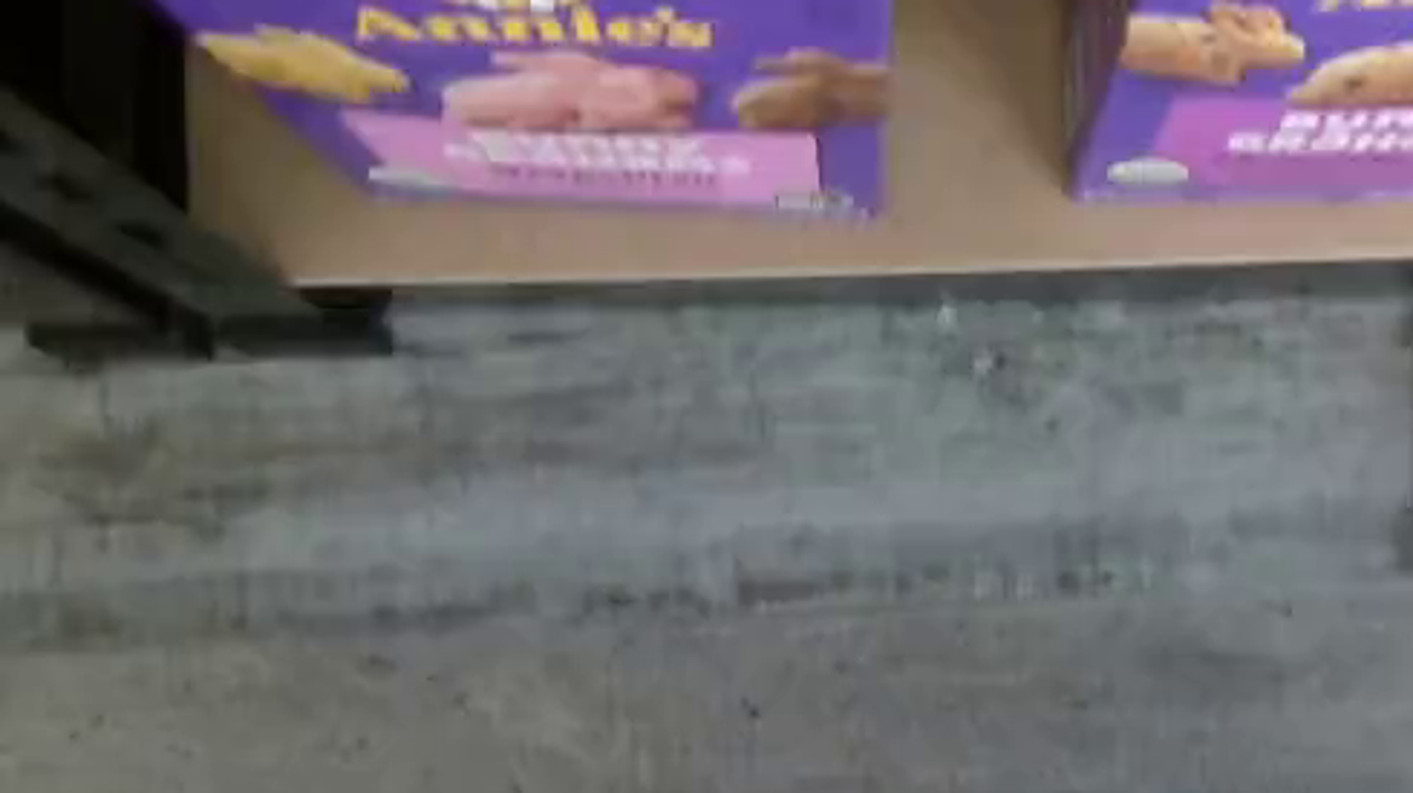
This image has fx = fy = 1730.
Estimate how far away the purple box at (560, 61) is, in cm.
35.3
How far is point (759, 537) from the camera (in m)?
0.540
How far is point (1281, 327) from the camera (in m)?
0.548
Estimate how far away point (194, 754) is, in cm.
53.2
